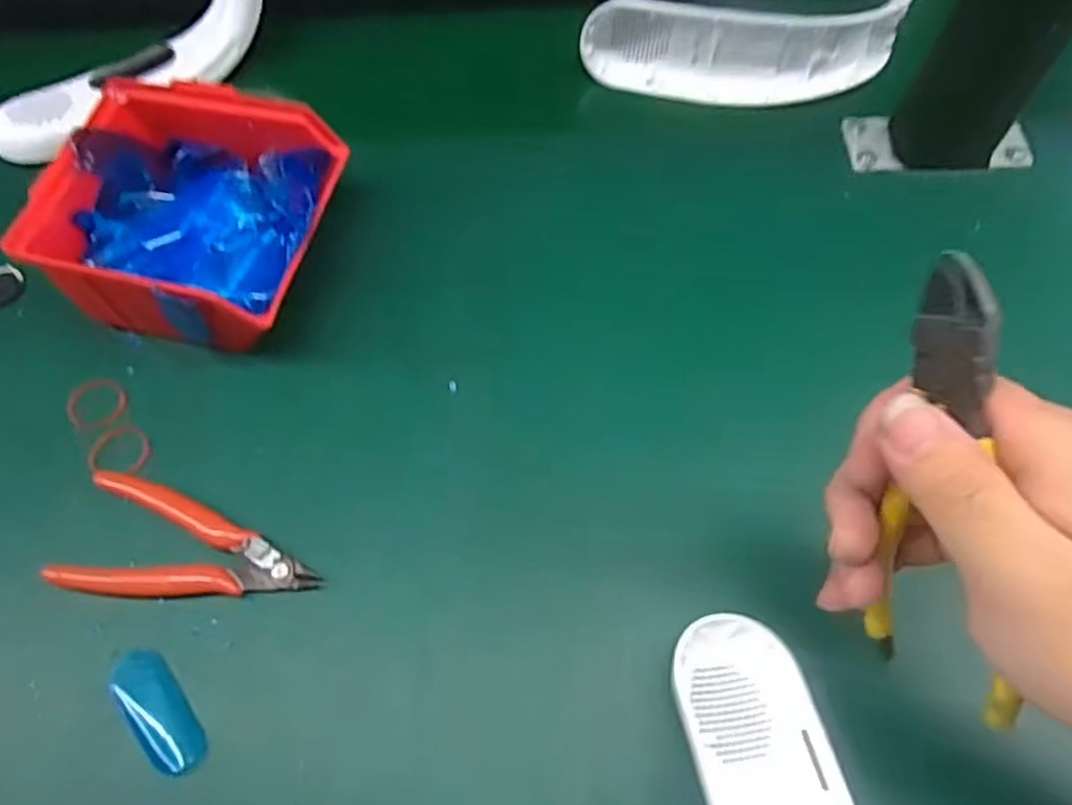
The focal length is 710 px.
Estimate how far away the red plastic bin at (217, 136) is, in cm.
38.1
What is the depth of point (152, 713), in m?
0.301
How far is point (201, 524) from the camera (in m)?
0.323
